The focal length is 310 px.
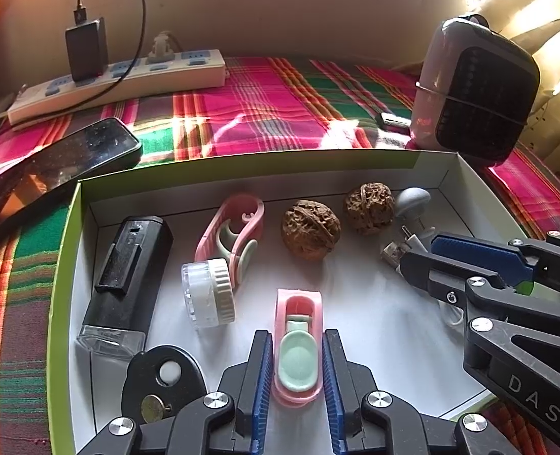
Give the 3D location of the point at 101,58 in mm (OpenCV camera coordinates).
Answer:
(-192, -187, 261)

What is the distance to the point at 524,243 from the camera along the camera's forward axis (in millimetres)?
115

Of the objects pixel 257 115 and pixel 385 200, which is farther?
pixel 257 115

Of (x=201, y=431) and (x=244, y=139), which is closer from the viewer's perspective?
(x=201, y=431)

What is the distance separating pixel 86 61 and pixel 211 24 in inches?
7.89

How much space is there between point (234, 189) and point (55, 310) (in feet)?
0.359

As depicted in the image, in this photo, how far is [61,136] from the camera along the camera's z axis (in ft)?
0.765

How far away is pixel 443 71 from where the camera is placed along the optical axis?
0.203 metres

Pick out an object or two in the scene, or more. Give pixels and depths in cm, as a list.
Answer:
- black tag (163,382): 9.0 cm
- white jar (209,293): 11.2 cm
- phone (46,174): 17.5 cm

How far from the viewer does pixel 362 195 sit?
0.528 feet

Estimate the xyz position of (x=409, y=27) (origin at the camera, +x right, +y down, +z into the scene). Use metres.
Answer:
(0.207, -0.340, 0.412)

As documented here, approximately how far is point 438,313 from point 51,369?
17.4 cm

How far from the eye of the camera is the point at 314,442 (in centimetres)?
9.9

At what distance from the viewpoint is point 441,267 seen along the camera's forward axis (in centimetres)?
12.5

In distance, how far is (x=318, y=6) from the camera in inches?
15.07

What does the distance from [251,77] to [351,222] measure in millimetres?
254

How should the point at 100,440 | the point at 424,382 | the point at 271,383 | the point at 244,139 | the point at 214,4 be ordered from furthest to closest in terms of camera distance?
the point at 214,4 → the point at 244,139 → the point at 424,382 → the point at 271,383 → the point at 100,440

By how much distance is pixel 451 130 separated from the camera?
0.755ft
